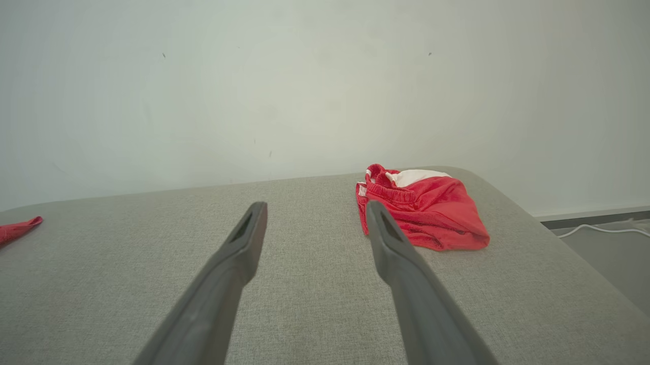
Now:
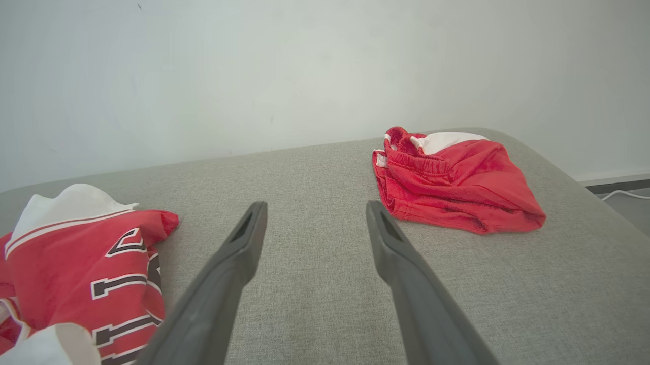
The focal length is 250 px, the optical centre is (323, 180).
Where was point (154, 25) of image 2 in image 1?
[175, 71]
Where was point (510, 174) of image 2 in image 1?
[464, 204]
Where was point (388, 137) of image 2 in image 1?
[369, 172]
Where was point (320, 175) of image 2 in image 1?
[312, 201]
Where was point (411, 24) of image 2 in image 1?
[391, 81]
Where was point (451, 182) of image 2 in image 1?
[415, 209]
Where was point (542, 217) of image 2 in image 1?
[487, 238]
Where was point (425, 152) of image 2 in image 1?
[398, 185]
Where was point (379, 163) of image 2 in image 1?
[360, 193]
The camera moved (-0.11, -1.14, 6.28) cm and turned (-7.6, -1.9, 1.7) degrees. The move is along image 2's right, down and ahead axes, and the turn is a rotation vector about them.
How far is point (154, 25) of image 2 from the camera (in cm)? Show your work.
In image 1: (175, 71)
Lens distortion: too large to triangulate
Estimated depth ≈ 43.4 cm
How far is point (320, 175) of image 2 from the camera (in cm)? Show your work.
In image 1: (312, 201)
Lens distortion: small
Without the rotation = (312, 201) rotated by (7.6, 1.9, -1.7) degrees = (320, 168)
Disparity in y = 168 − 175 = -7 px, too small to triangulate
Estimated depth ≈ 33.5 cm
